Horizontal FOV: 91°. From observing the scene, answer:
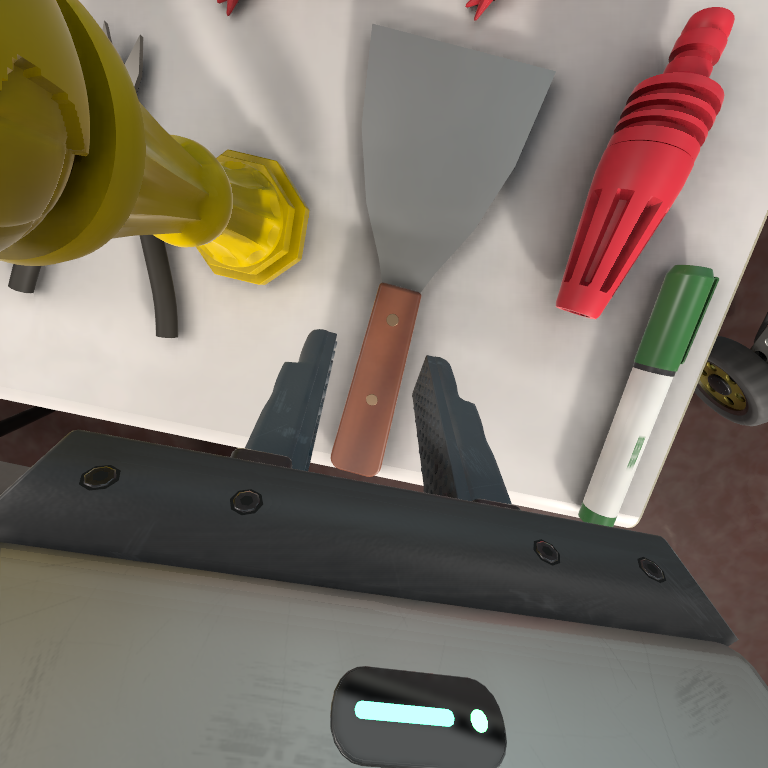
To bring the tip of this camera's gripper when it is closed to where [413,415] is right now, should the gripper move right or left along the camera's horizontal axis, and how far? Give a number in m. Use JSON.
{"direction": "right", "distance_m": 0.019}

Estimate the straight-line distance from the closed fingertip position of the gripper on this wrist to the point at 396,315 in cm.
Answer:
3.9

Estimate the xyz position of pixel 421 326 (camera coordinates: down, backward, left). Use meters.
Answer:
(-0.030, -0.195, -0.020)

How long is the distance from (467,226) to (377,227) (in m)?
0.042

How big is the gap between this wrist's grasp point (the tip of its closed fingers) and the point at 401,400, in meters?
0.057

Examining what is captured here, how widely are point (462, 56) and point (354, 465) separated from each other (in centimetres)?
19.4

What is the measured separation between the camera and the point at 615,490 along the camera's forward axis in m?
0.192

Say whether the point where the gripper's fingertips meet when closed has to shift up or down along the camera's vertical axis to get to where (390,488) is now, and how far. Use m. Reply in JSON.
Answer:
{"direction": "down", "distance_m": 0.026}

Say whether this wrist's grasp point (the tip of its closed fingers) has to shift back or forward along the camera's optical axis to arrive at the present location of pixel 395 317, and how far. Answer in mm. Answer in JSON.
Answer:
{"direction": "forward", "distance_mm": 29}

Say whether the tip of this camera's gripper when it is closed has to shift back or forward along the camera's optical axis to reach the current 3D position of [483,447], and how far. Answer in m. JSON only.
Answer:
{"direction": "back", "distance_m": 0.046}

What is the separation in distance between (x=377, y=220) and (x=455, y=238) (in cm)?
3.8

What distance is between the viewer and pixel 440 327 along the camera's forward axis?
195 mm

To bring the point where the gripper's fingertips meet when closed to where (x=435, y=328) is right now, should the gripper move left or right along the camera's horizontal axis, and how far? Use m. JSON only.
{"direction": "right", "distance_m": 0.030}

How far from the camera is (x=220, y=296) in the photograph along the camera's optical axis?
19.9 cm

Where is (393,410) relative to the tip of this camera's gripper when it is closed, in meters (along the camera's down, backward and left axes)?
(0.022, -0.041, -0.008)

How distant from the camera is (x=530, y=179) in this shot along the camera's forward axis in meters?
0.175

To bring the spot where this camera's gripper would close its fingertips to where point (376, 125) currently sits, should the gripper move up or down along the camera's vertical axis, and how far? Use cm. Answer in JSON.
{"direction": "up", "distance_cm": 10.8}

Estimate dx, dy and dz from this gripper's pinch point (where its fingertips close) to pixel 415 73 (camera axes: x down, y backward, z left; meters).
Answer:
(-0.126, -0.009, -0.017)

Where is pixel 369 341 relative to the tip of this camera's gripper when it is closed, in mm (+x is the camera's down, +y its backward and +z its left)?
(-13, -33, 4)

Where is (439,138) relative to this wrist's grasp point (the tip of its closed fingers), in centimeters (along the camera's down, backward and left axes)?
(-10.2, -1.4, -2.8)
